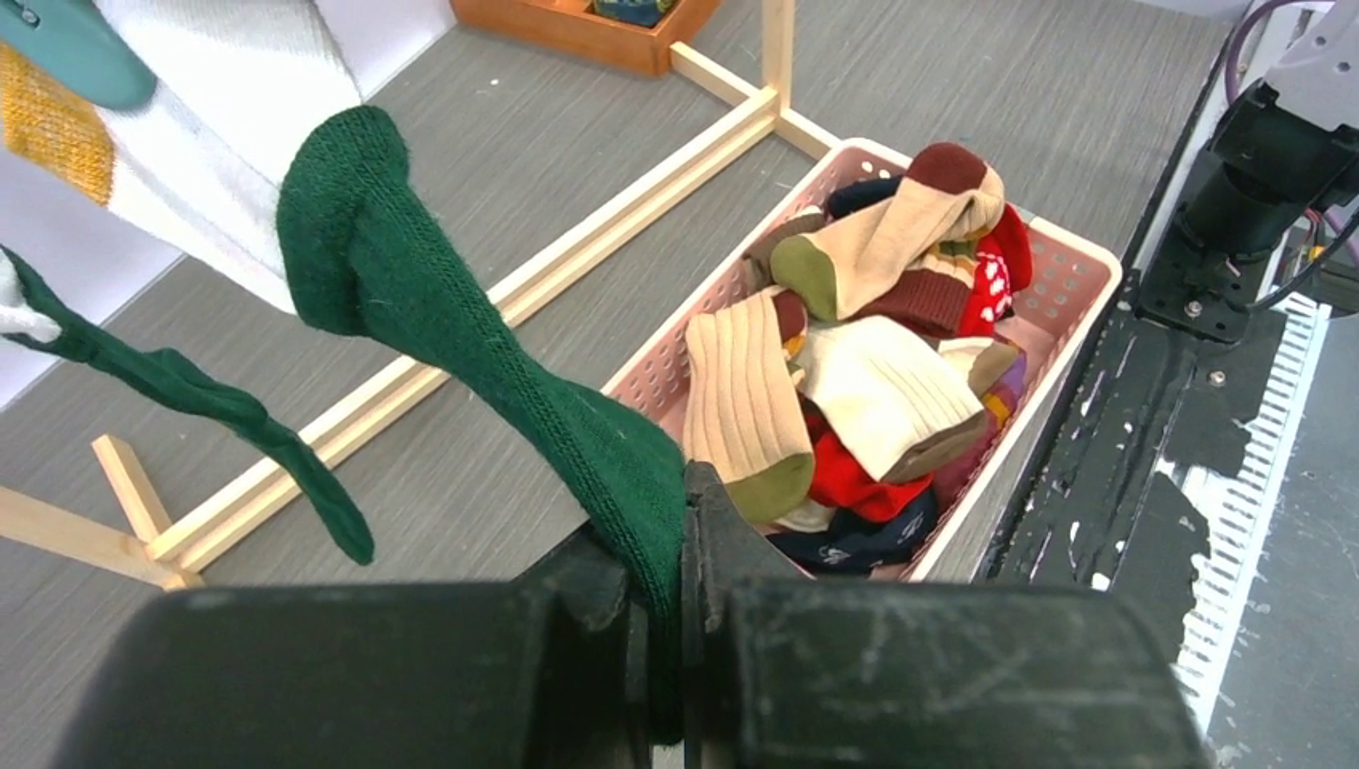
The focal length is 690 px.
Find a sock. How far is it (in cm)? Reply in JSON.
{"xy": [742, 417], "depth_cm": 40.4}
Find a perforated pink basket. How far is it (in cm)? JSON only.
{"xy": [1077, 271], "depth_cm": 44.9}
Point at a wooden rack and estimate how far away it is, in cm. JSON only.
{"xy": [167, 551], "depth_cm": 43.7}
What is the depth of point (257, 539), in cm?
48.4
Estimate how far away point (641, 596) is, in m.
0.084
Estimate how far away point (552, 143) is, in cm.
65.3
